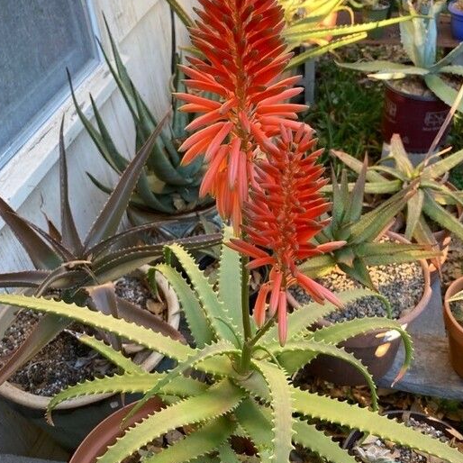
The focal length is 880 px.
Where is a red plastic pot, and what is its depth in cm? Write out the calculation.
Position in the image: (413, 119)
Edges: (384, 101), (445, 139)
Size in pixels = √((445 - 384)² + (139 - 101)²) = 72 px
True size ≈ 19.9 cm
Depth = focal length · true size / size in pixels = 880 · 19.9 / 72 = 243.2 cm
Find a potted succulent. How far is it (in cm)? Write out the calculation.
Position in the image: (367, 272)
Edges: (360, 384), (366, 160)
Size in pixels = √((366 - 360)² + (384 - 160)²) = 224 px
True size ≈ 45.6 cm
Depth = focal length · true size / size in pixels = 880 · 45.6 / 224 = 179.1 cm
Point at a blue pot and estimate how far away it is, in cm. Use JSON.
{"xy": [462, 22], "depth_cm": 262.5}
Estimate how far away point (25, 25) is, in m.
1.726
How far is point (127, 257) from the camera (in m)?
1.572
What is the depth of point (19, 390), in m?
1.585
